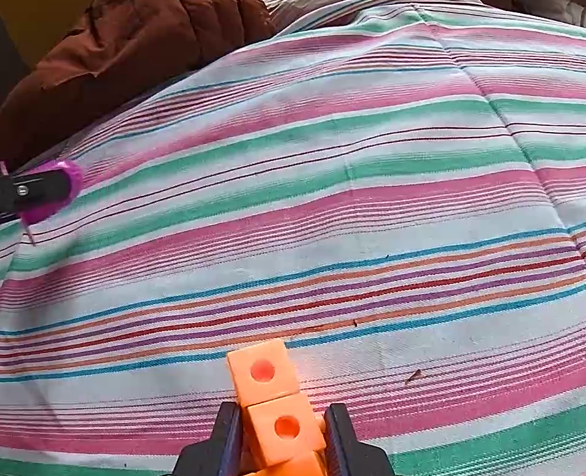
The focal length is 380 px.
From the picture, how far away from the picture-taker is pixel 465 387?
116 millimetres

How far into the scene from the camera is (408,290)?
0.473 ft

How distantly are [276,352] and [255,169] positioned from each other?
12.2 cm

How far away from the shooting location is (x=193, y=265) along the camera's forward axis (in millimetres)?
178

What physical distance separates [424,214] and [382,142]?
0.055 m

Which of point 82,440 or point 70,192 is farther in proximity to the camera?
point 70,192

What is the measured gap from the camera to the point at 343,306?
0.147 metres

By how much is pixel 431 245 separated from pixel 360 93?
0.413 feet

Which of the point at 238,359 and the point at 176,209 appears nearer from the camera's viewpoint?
the point at 238,359

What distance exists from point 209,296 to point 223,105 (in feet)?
0.504

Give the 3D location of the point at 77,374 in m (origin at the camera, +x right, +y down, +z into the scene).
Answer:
(-0.107, 0.063, 0.155)

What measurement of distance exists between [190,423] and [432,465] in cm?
9.2

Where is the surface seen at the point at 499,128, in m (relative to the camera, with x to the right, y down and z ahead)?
(0.118, -0.069, 0.191)

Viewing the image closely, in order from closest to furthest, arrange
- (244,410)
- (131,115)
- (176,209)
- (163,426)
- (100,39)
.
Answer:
(244,410)
(163,426)
(176,209)
(131,115)
(100,39)

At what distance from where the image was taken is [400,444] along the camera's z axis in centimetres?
10.9

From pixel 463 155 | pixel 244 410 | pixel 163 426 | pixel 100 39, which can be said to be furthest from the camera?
pixel 100 39

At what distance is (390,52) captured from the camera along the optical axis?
0.827 feet

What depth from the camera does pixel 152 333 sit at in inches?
6.25

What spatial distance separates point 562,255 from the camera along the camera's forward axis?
0.137m

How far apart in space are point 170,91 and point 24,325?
0.204m

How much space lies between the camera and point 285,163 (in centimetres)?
20.6

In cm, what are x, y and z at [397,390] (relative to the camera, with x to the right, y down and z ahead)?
(3.7, 5.2, 12.1)

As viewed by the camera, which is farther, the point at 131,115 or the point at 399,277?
the point at 131,115
